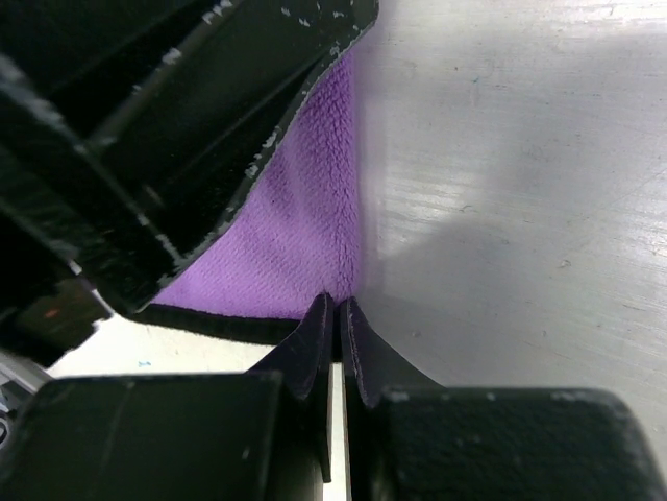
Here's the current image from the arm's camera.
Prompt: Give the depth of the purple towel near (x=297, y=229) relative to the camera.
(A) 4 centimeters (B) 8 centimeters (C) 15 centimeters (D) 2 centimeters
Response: C

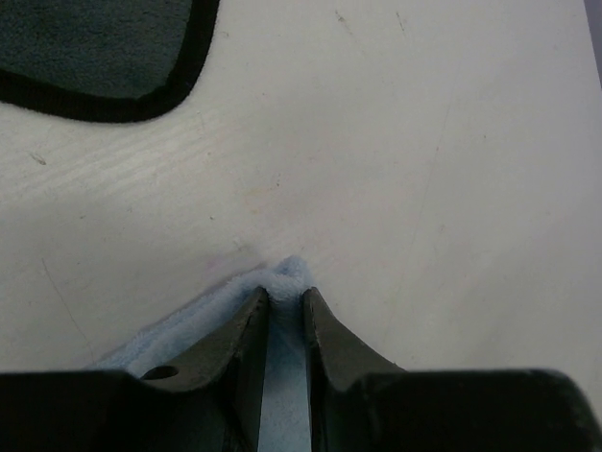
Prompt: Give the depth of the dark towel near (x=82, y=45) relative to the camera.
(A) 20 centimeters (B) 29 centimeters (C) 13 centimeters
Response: C

